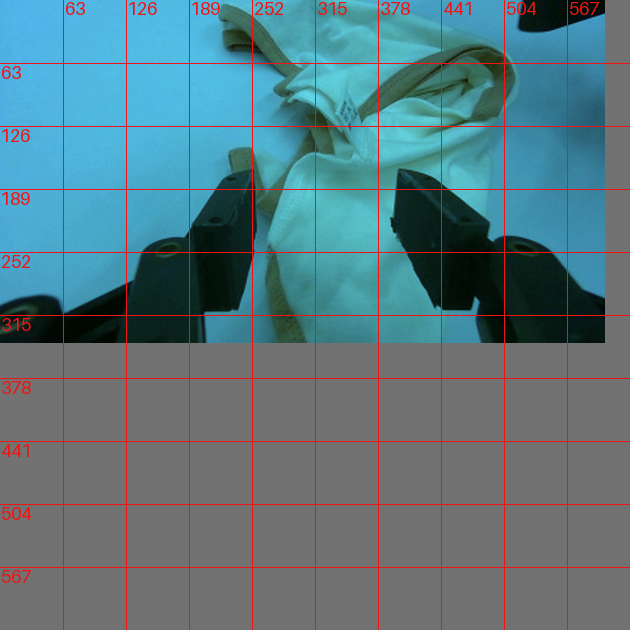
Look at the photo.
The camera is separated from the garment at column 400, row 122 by 6.5 inches.
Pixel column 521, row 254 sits 2.4 inches from the camera.
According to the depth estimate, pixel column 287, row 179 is 4.9 inches from the camera.
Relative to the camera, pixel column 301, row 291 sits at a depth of 3.9 inches.
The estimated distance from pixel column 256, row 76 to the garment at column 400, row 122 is 4.2 inches.
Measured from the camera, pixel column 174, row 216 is 6.1 inches away.
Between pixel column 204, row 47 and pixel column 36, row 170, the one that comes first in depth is pixel column 36, row 170.
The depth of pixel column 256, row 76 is 8.5 inches.
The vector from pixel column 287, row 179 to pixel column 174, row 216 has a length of 2.7 inches.
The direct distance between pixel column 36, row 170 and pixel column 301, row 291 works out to 6.1 inches.
